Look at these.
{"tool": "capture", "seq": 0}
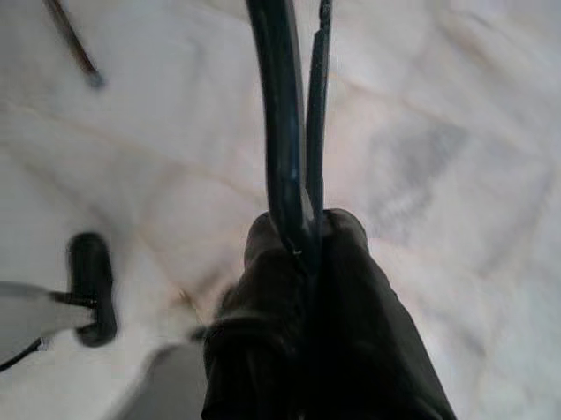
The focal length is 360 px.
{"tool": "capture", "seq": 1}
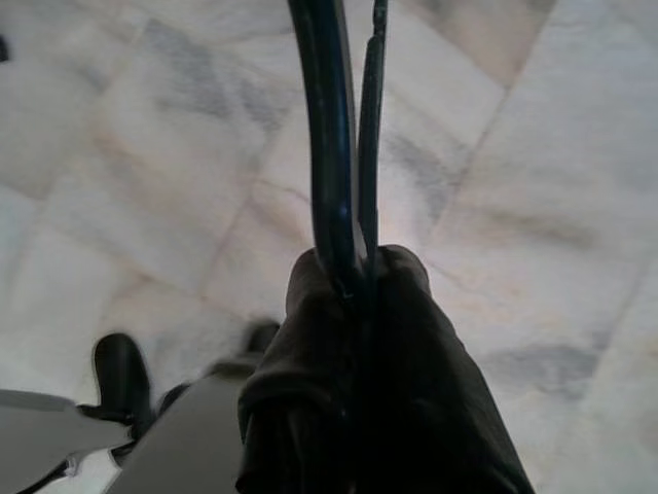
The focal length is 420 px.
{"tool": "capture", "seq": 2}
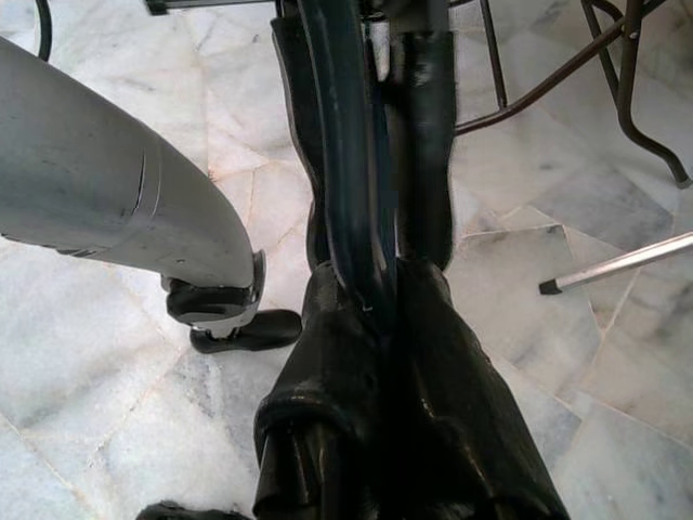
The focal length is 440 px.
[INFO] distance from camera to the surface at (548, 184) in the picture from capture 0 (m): 0.63
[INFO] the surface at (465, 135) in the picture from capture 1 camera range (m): 0.65
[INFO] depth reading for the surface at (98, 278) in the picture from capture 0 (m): 0.61
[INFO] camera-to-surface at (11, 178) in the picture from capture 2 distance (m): 0.20
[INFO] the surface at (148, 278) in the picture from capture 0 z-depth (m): 0.62
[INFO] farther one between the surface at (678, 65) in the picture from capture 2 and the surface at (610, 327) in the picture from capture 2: surface at (678, 65) in the picture from capture 2
